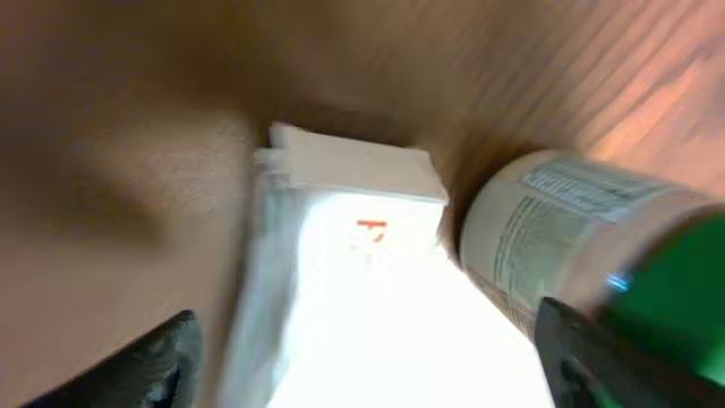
### So which is further, point (489, 229) or point (672, 91)?
Point (672, 91).

### Camera distance of point (675, 283)?
85 millimeters.

### Any idea how far point (675, 283) is from point (61, 285)?
169 millimeters.

### How far does point (209, 251) sit from point (489, 229)?
99 millimeters.

### Depth of point (559, 283) from the viewer?
106 millimeters.

### Point (264, 290) closer than 57 millimeters to the lens? Yes or no?
No.

### Measure how far point (672, 91) and point (264, 290) are from each other.
191 millimeters.

